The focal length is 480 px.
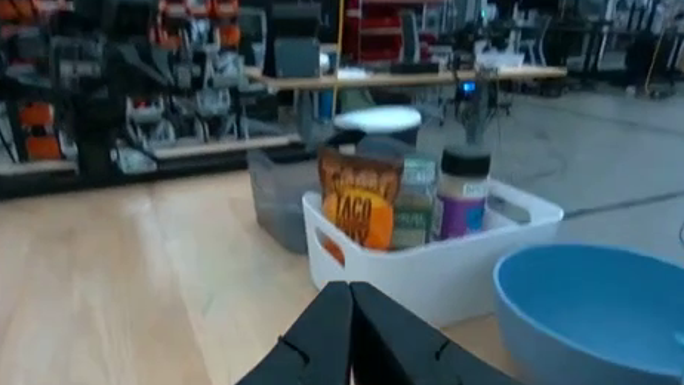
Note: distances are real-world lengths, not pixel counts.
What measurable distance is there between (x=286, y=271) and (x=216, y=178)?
303mm

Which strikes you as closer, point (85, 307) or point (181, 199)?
point (85, 307)

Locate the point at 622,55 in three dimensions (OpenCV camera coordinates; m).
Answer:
(2.726, -1.329, 4.982)

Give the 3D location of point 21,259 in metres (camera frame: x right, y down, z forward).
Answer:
(-0.318, 0.067, 0.444)

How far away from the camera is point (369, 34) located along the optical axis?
4.887 metres

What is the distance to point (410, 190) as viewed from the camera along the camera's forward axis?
422mm

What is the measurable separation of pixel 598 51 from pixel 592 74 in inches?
8.91

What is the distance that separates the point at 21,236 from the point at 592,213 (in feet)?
9.593

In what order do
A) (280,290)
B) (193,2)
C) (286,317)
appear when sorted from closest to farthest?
(286,317), (280,290), (193,2)

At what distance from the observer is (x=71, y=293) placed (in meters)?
0.395

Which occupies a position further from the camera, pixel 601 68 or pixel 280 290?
pixel 601 68

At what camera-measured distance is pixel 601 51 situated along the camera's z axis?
5.019 m

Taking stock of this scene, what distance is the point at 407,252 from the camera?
13.44 inches

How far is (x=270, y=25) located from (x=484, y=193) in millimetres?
2094

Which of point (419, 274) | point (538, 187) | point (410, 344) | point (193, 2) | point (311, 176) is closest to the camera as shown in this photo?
point (410, 344)

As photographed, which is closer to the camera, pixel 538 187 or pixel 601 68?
pixel 538 187

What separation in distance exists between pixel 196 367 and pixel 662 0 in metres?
5.654

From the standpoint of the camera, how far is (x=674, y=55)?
477.5 cm

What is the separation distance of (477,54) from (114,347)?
2.956m

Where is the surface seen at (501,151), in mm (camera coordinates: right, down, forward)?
(1240, -313, 3906)

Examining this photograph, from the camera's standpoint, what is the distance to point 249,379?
6.1cm

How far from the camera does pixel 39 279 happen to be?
0.412 meters

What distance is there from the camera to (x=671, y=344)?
0.331m
